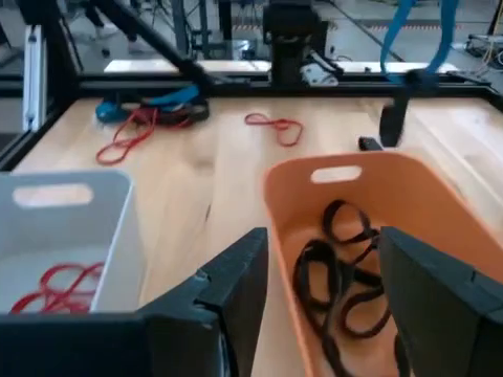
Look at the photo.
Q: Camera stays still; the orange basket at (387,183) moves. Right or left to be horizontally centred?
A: left
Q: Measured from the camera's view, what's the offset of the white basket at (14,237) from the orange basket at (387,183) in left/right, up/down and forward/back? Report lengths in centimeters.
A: left by 32.2 cm, down by 4.5 cm, back by 3.5 cm
